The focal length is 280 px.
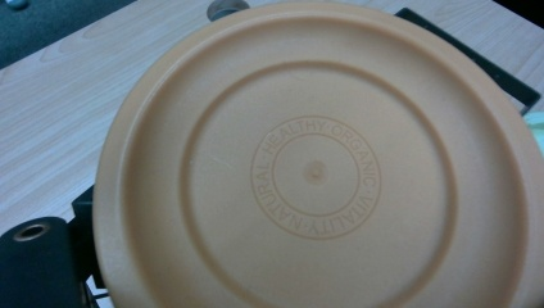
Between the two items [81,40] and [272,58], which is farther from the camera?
[81,40]

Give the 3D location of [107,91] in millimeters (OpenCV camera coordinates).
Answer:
(-159, -60, 267)

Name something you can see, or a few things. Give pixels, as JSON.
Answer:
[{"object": "lid", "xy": [321, 173]}]

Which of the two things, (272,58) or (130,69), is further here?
(130,69)

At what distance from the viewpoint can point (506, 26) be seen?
31.6cm

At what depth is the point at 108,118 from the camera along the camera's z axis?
255 millimetres

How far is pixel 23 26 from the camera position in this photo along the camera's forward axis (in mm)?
1153

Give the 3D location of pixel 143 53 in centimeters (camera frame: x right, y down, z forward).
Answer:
(-13.4, -10.5, 28.8)

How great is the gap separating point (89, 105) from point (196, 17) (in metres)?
0.149

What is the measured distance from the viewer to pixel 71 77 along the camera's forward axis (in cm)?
27.3

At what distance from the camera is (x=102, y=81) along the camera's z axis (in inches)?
10.71

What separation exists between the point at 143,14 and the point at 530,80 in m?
0.420

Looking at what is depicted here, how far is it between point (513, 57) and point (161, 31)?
38.2 cm

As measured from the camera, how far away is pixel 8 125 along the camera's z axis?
0.821 feet

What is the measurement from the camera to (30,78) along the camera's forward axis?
10.68 inches

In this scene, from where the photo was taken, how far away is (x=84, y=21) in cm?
118.1

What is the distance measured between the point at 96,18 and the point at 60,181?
1279mm

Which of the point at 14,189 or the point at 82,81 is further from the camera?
the point at 82,81
